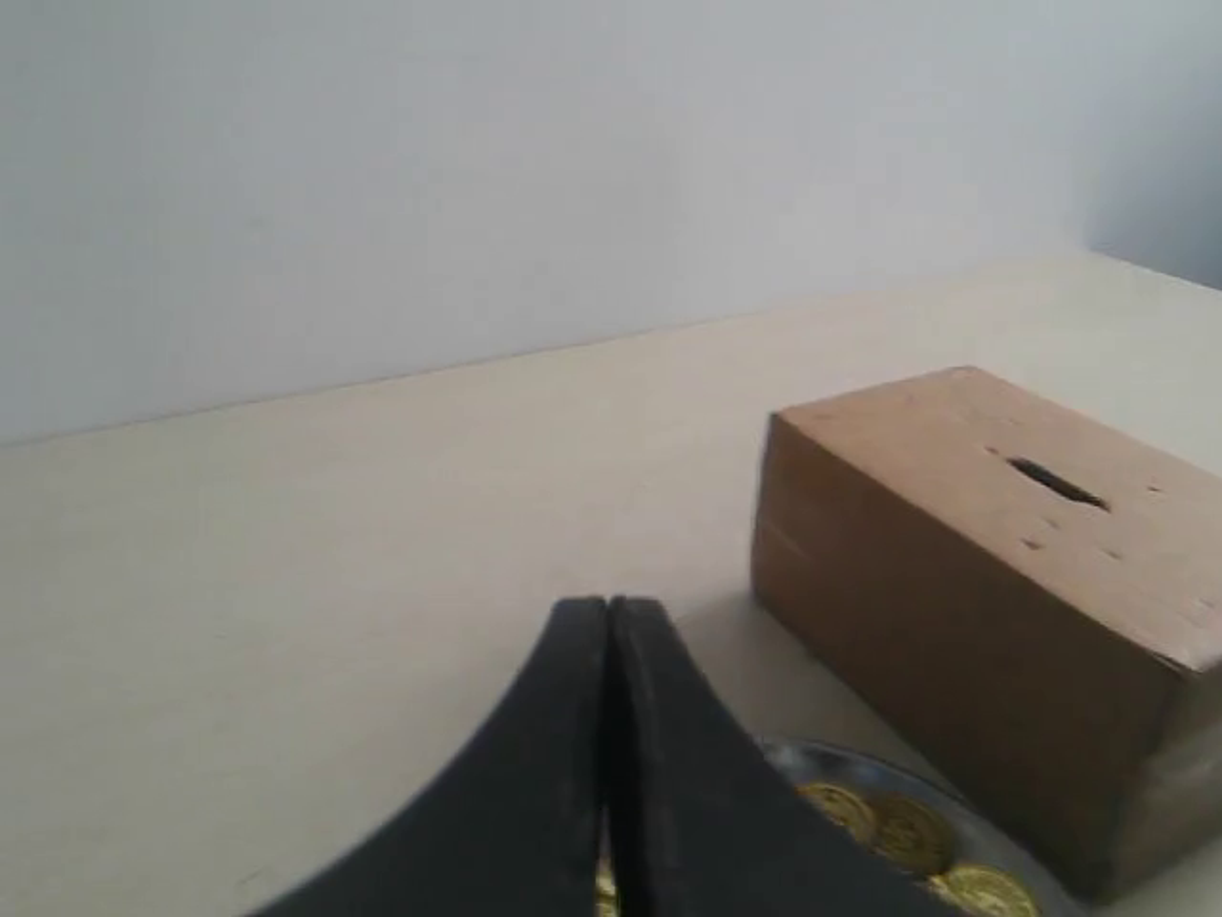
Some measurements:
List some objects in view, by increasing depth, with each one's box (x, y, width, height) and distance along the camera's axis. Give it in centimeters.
brown cardboard box: [752, 369, 470, 529], 32.0 cm
gold coin: [871, 793, 84, 84], 34.2 cm
round metal plate: [756, 737, 330, 180], 36.8 cm

